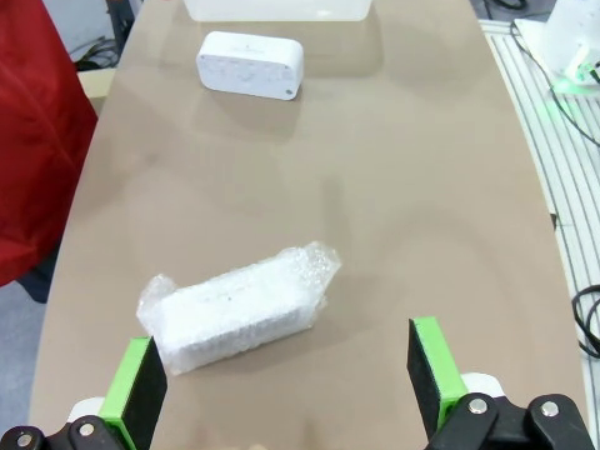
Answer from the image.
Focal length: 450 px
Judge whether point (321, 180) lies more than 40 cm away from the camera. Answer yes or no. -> yes
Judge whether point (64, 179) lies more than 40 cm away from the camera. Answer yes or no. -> yes
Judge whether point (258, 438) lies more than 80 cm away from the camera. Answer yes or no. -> no
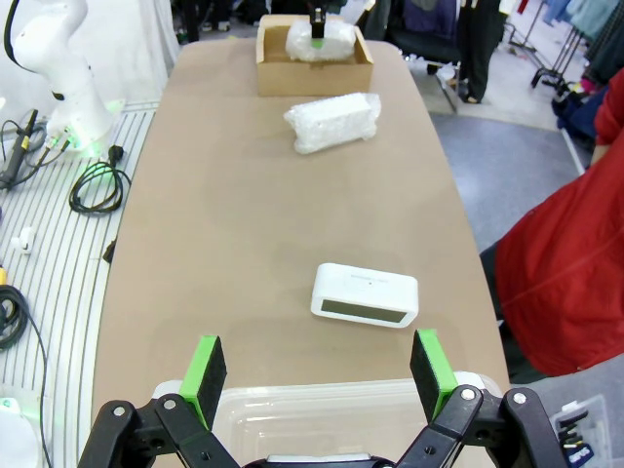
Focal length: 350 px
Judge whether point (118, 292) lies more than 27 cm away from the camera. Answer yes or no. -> yes
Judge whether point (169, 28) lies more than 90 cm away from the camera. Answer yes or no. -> yes
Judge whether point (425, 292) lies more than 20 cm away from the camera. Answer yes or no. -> yes
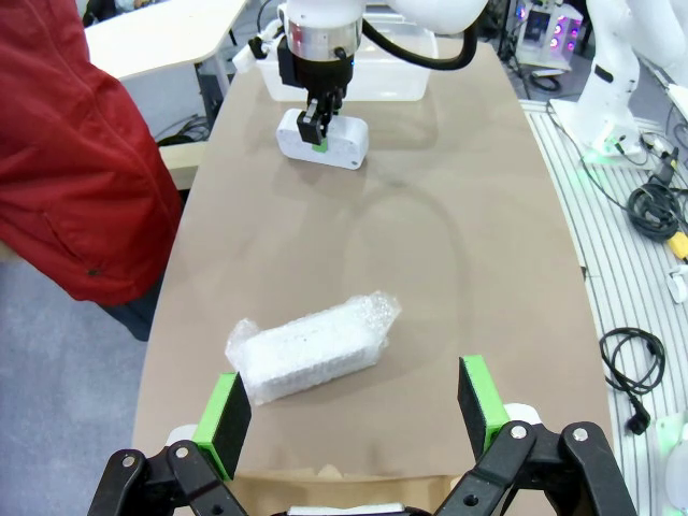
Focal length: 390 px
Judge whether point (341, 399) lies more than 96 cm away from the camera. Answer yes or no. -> no
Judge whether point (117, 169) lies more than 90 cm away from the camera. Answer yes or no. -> no
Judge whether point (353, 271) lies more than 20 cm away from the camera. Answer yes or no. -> yes
